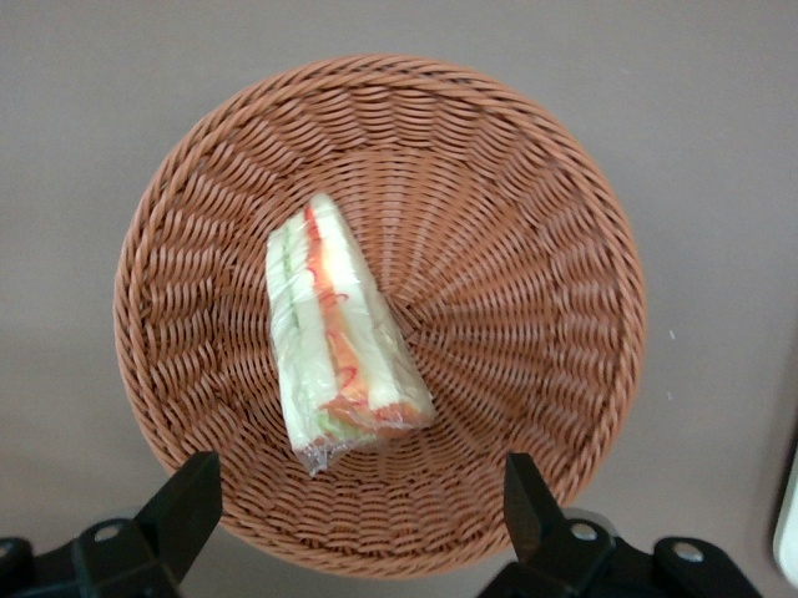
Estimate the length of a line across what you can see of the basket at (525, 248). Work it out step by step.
Physical size ~ 28.6 cm
Edge pixels: (167, 469), (590, 160)
Apparent size = sqrt((590 - 167)**2 + (469 - 160)**2) = 524 px
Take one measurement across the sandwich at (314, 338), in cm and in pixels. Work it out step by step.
Physical size ~ 6.1 cm
Edge pixels: (275, 358), (386, 304)
Apparent size = sqrt((386 - 275)**2 + (358 - 304)**2) = 123 px
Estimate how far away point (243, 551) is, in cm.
34.3
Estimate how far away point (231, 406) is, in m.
0.310
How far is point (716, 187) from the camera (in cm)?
30.5
